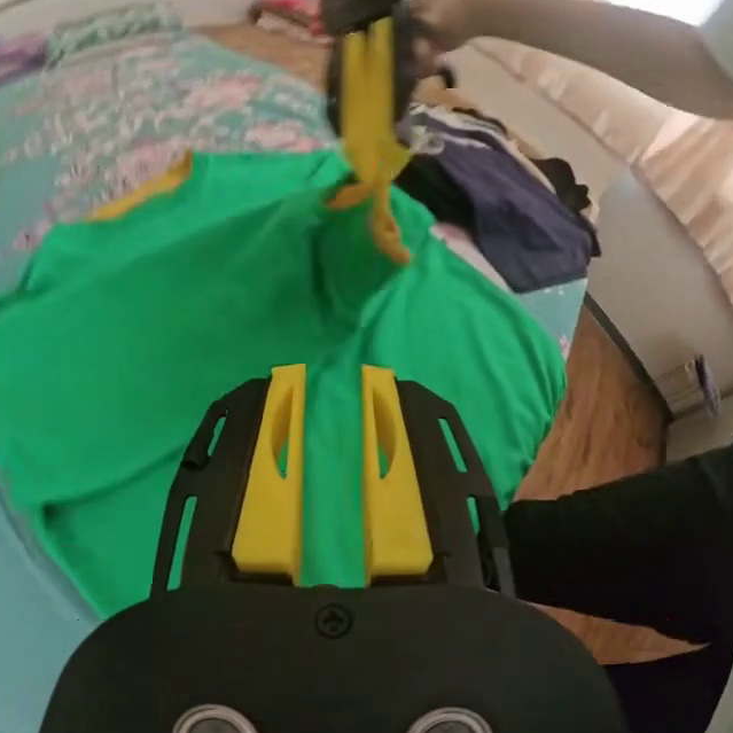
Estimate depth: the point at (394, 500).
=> I'd say 7.5 cm.
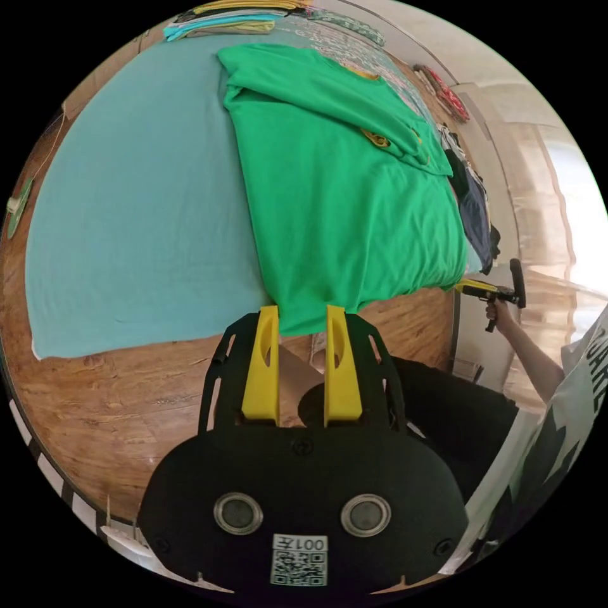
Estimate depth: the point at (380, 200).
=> I'd say 19.2 cm.
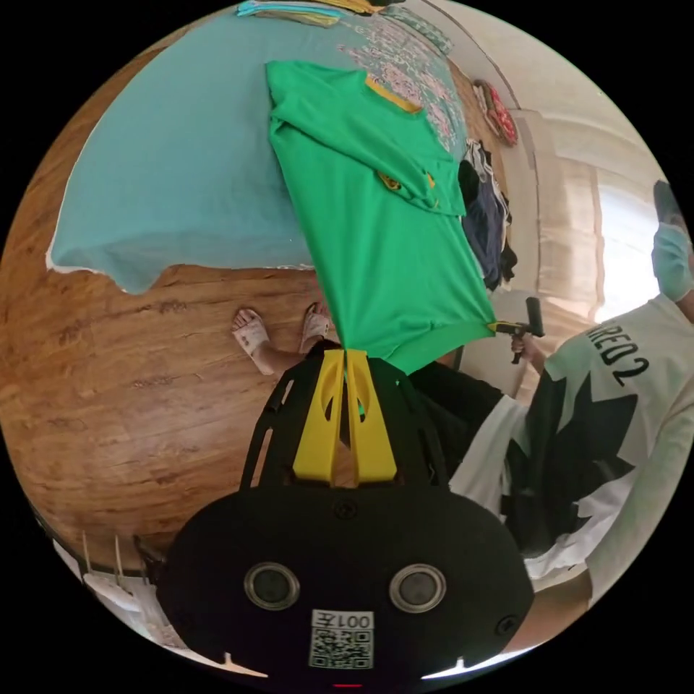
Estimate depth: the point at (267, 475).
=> I'd say 5.9 cm.
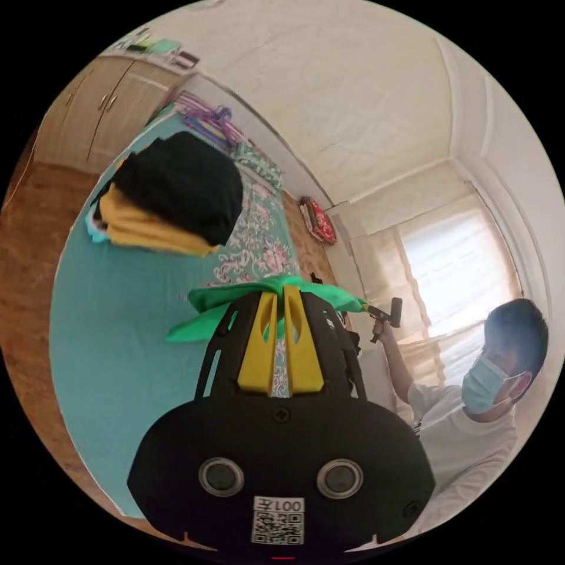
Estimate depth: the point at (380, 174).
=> I'd say 158.6 cm.
